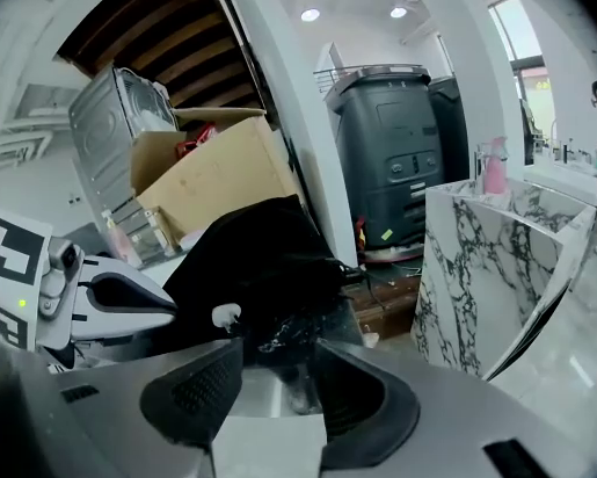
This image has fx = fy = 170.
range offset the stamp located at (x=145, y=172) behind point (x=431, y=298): not found
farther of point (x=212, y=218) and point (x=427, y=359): point (x=427, y=359)
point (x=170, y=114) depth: 92 cm
